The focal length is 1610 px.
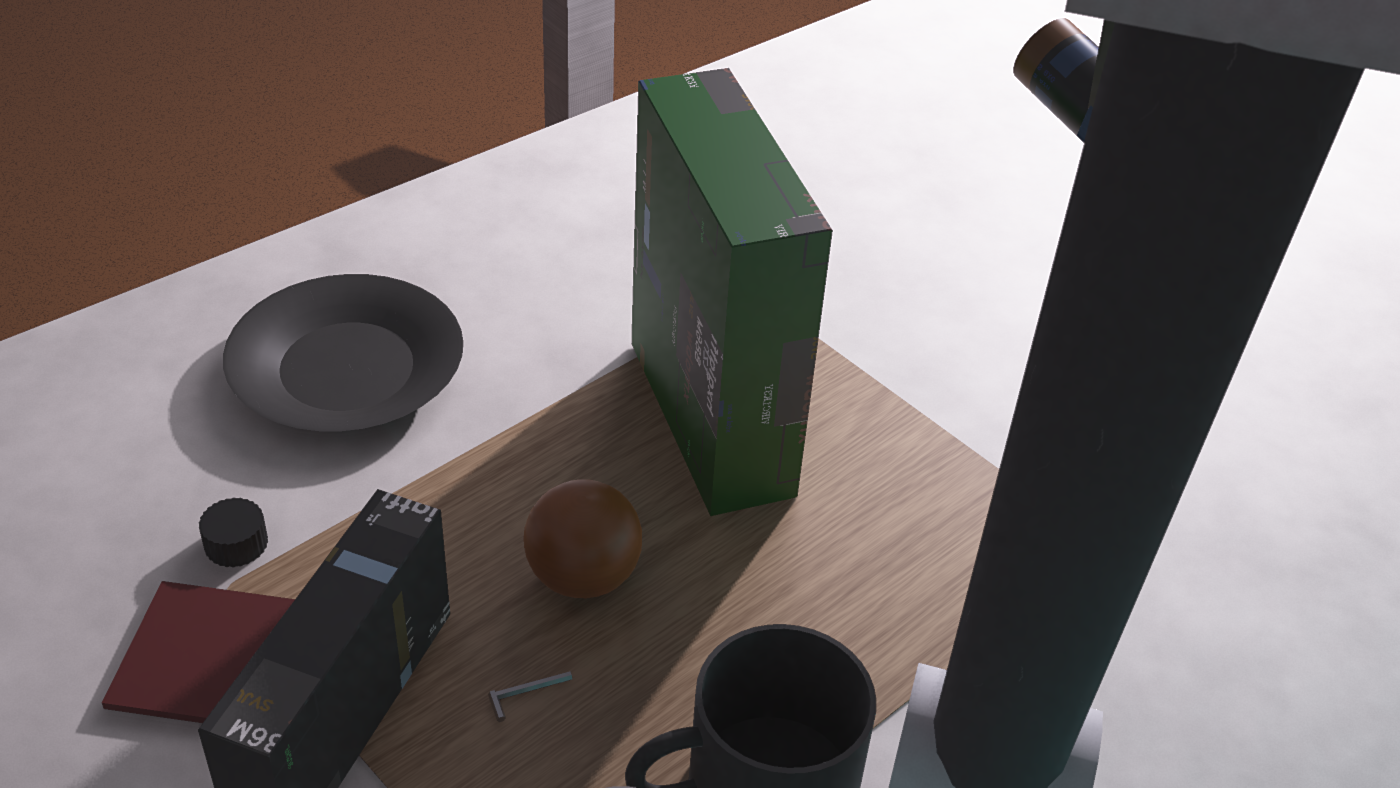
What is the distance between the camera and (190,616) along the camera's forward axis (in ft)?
2.909

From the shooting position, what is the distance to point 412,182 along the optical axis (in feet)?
3.935

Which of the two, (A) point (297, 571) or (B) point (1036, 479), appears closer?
(B) point (1036, 479)

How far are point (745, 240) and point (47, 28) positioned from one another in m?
2.366

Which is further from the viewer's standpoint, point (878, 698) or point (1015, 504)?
point (878, 698)

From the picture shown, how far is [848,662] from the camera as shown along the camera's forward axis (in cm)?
80.0

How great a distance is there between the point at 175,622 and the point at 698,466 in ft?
1.020

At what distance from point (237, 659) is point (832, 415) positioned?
39.7cm

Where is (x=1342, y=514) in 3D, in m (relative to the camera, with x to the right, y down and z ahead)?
(0.398, 0.075, 0.997)

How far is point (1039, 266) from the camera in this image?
116.3 centimetres

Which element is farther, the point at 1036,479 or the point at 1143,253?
the point at 1036,479

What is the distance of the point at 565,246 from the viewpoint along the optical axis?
1.153 meters

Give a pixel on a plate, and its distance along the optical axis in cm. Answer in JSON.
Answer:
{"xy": [343, 352], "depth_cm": 105.4}

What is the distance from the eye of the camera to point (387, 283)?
1086mm

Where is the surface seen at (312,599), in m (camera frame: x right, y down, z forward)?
(-0.192, 0.102, 0.795)

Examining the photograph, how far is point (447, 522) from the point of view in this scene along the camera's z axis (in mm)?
954

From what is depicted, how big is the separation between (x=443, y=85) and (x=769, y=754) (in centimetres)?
208.5

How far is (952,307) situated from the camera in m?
1.124

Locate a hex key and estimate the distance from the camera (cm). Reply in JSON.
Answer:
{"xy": [523, 689], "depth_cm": 86.4}
